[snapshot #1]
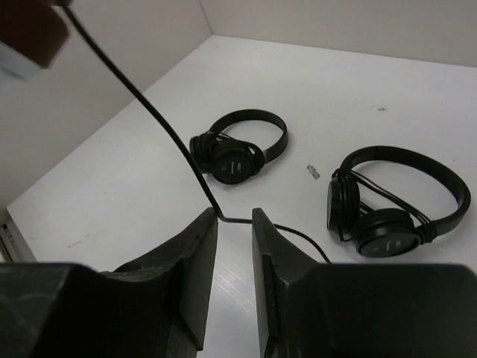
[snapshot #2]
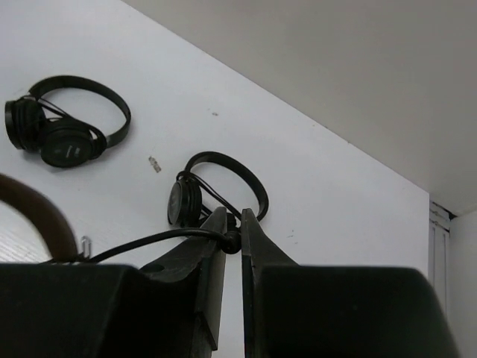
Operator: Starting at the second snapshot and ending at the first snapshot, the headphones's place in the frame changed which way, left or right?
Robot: Right
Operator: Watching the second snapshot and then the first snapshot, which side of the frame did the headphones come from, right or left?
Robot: Left
